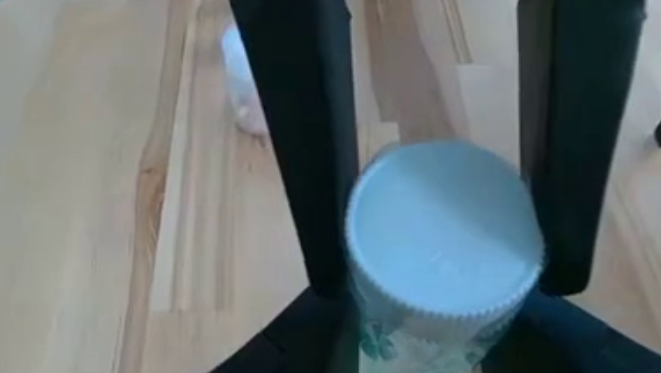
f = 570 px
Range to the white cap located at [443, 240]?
~7.4 cm
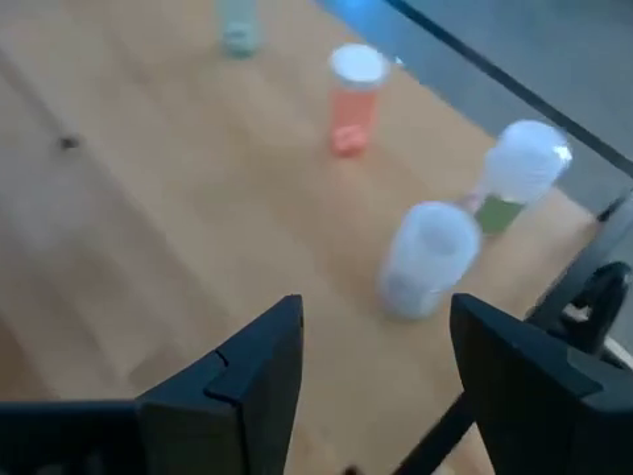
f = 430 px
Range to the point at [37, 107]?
~45.2 cm
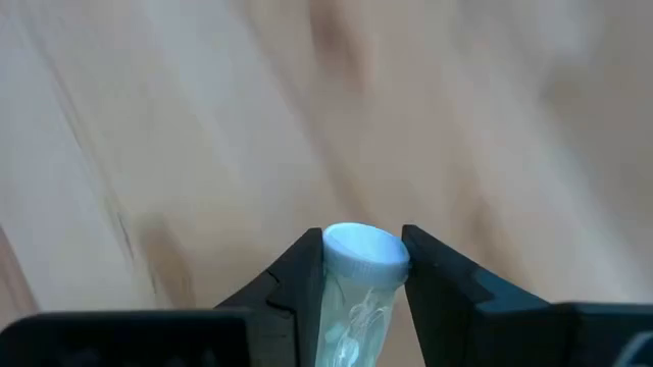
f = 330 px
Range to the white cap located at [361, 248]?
~9.3 cm
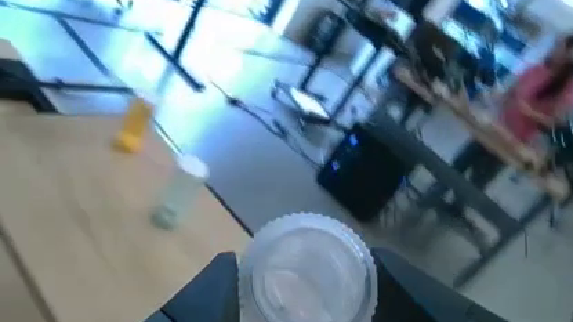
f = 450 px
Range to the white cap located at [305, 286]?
~9.7 cm
